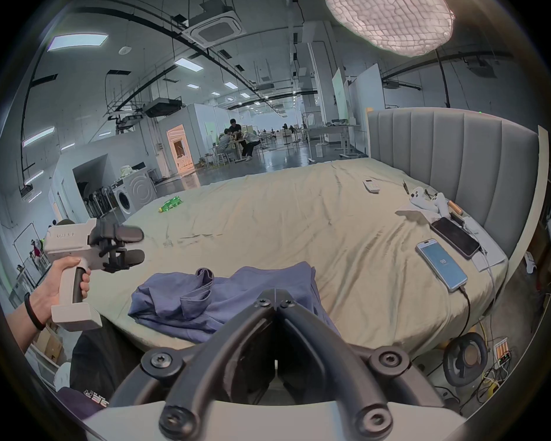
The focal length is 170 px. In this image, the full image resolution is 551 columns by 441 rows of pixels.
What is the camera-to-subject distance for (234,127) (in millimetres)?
5116

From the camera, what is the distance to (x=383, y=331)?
0.187 metres

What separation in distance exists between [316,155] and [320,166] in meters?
2.940

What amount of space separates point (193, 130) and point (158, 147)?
191.6 centimetres

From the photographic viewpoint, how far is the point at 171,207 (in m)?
0.936

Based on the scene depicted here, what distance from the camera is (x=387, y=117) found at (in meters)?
0.698

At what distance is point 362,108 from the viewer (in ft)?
8.718

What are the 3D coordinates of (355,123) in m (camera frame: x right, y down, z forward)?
(1.765, -2.160, 3.011)

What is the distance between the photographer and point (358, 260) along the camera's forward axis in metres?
0.328

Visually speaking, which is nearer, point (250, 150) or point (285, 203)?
point (285, 203)

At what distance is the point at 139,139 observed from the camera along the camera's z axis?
5.314 metres

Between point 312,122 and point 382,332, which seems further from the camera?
point 312,122

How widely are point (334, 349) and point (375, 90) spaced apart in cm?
328.1

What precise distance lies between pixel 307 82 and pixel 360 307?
26.981 ft

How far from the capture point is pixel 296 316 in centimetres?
7.7

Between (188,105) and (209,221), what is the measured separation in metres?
7.901

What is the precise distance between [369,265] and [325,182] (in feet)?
1.752

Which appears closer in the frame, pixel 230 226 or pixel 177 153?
pixel 230 226

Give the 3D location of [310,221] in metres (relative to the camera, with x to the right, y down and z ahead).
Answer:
(0.107, 0.002, 0.500)

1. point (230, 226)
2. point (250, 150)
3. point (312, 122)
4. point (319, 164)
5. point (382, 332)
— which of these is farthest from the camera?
point (312, 122)

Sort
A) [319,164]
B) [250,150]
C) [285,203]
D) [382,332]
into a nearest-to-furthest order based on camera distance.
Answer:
[382,332]
[285,203]
[319,164]
[250,150]

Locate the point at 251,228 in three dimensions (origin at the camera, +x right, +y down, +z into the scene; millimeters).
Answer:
(-78, 27, 526)

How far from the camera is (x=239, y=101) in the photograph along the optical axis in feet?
20.446
